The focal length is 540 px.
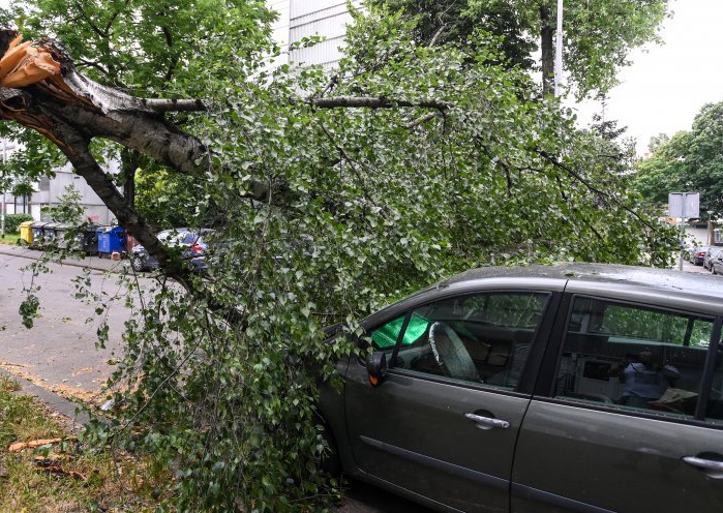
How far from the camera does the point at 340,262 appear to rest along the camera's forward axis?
3.03 metres

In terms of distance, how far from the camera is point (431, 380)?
3.05 meters

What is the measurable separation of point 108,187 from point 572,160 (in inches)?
145

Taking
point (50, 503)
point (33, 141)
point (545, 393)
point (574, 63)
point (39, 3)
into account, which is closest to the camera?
point (545, 393)

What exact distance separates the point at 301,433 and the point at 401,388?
2.28 ft

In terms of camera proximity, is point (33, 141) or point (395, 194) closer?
point (395, 194)

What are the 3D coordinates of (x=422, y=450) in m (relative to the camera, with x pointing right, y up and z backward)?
(0.34, -1.09, -3.04)

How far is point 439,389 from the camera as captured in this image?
299 cm

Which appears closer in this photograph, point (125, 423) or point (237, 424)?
point (237, 424)

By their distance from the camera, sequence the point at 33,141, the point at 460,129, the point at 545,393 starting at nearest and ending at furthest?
the point at 545,393 < the point at 460,129 < the point at 33,141

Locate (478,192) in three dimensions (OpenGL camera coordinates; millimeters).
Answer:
(982, 535, -4517)

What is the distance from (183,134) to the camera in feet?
12.4

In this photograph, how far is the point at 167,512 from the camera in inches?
106

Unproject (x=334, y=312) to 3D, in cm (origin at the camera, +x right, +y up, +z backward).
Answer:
(-17, -35, -340)

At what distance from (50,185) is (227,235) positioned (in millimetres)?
33367

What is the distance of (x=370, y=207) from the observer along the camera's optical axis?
3.46 m

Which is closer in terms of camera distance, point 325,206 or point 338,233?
point 338,233

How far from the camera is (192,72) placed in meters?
4.18

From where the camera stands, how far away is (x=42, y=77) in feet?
10.2

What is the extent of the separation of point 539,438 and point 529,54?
18953 mm

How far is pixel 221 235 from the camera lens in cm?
338

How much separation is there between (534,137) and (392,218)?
174 cm

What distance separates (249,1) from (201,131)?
664 centimetres
